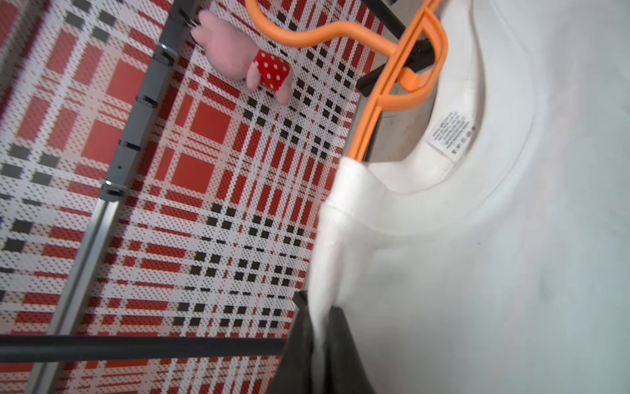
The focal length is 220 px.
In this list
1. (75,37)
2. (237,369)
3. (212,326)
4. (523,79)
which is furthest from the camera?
(237,369)

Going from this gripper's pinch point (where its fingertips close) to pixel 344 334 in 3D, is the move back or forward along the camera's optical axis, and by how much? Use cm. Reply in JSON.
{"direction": "back", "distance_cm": 2.0}

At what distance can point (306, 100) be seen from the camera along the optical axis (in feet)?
2.050

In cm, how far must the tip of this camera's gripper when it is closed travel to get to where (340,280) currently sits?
2.1

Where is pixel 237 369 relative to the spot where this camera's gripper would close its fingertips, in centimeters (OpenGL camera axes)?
(-21.3, -38.1, -48.8)

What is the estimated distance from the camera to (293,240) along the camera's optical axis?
25.36 inches

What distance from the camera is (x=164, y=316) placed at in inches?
19.27

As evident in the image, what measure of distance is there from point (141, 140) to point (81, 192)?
0.141 metres

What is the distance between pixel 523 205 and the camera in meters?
0.119

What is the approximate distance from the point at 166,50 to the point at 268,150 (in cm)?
27.1

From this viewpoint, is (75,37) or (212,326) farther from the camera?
(212,326)

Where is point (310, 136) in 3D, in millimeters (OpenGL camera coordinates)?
(-21, 160, -644)

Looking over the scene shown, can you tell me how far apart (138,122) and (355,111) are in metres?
0.549

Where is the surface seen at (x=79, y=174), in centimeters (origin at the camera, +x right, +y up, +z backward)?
(-43.2, 3.4, -39.9)

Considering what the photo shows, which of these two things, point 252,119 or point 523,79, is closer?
point 523,79

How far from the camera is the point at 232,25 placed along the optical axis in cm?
42.6

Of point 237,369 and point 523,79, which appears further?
point 237,369

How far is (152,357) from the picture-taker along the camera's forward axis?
257 mm

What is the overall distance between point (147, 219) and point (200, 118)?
0.230m

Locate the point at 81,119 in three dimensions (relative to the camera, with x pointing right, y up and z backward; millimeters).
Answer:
(-423, 126, -394)

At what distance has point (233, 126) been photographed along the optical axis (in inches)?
20.87

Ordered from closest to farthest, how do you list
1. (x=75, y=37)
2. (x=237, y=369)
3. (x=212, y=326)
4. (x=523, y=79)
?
(x=523, y=79), (x=75, y=37), (x=212, y=326), (x=237, y=369)

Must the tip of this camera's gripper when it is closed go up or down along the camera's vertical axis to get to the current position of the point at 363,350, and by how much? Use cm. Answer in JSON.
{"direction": "down", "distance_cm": 2.1}

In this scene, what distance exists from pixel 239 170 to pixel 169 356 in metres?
0.370

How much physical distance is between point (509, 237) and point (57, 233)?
630 mm

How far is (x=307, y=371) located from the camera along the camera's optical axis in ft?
0.201

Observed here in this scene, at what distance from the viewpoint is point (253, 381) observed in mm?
610
